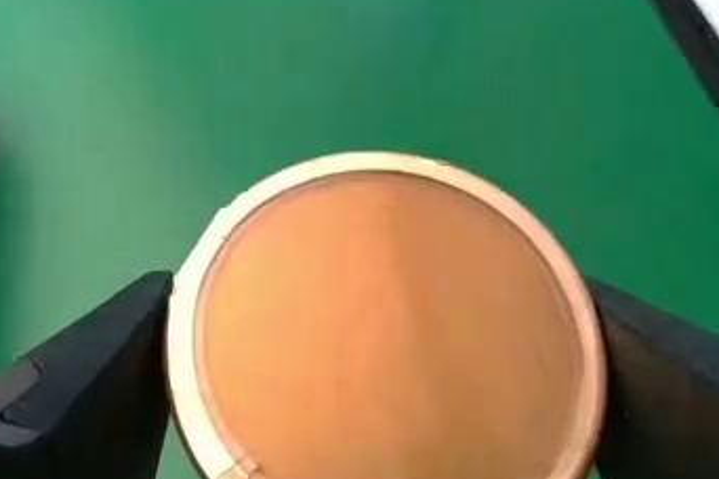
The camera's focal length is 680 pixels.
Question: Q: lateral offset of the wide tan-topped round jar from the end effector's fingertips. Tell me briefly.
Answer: My estimate is 0.1 inches right.

